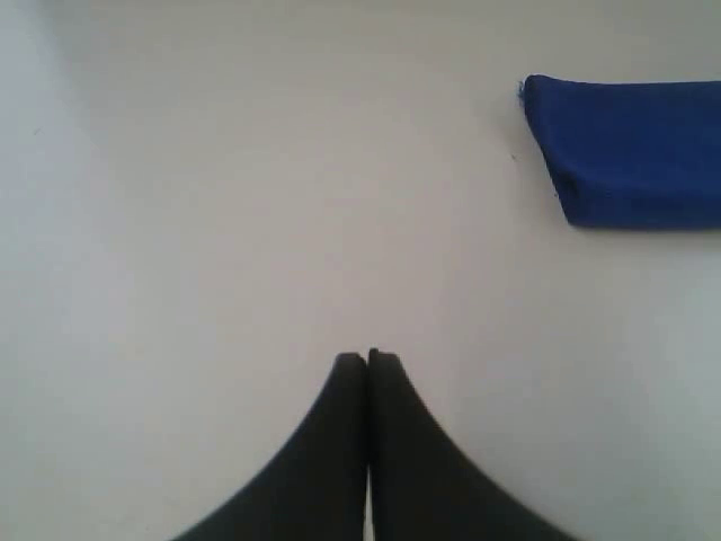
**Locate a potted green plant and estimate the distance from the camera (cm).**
Not in frame.

**Which sits in front relative to the camera, the surface at (x=228, y=177) or the surface at (x=118, y=47)?**
The surface at (x=228, y=177).

**Give a pixel on a blue towel, and its distance along the optical axis in cm.**
(x=631, y=152), 37.9 cm

